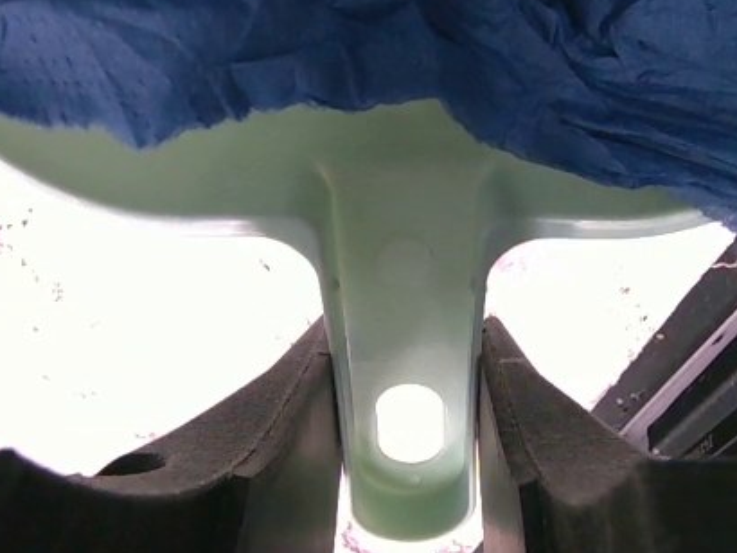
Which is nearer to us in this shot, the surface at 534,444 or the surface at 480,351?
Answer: surface at 534,444
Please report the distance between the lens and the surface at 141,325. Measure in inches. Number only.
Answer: 8.7
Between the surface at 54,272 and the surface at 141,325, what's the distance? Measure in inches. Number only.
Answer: 1.2
